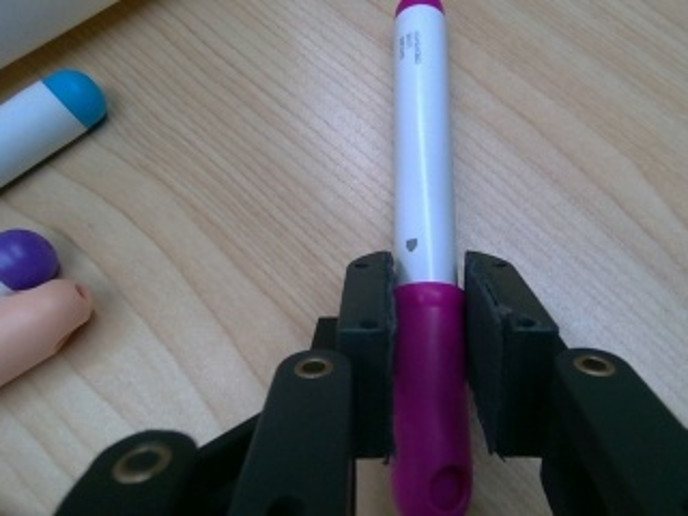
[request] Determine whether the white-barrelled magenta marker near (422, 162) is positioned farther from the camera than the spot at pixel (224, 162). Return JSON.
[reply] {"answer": false}
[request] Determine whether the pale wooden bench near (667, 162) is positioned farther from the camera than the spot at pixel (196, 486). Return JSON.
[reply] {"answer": true}
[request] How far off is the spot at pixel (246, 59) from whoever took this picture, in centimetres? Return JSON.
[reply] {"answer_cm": 14.4}
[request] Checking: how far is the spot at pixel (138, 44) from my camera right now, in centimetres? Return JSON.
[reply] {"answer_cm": 14.9}
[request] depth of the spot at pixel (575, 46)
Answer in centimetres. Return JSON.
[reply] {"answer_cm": 13.6}
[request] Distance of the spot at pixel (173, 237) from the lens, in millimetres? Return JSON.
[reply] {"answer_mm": 125}
